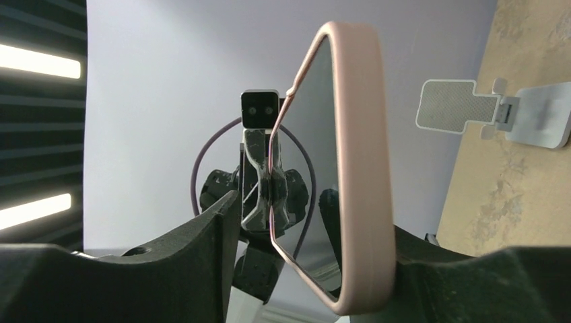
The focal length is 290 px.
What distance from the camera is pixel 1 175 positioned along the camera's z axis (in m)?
1.791

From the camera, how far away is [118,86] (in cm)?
73.8

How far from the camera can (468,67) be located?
541 millimetres

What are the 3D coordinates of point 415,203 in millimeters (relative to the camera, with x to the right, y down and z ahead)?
(267, 80, 624)

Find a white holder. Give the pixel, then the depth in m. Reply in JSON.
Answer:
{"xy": [485, 111], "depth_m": 0.331}

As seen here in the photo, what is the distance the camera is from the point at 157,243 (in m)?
0.084

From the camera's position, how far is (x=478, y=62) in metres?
0.536

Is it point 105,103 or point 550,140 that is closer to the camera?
point 550,140

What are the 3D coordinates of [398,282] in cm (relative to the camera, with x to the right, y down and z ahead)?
(2.3, 2.5, 6.2)

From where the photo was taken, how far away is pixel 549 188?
0.296 meters

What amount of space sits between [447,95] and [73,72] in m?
2.440

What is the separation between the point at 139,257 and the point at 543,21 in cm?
49.2

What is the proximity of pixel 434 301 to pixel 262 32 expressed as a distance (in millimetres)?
645

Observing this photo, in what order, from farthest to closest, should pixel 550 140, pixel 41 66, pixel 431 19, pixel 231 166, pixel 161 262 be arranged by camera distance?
pixel 41 66 > pixel 231 166 > pixel 431 19 > pixel 550 140 > pixel 161 262

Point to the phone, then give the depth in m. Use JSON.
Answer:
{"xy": [357, 175], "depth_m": 0.064}

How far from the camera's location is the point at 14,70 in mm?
1717

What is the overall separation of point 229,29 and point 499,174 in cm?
57.0

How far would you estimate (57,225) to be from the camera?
7.185 feet

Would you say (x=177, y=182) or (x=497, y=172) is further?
(x=177, y=182)
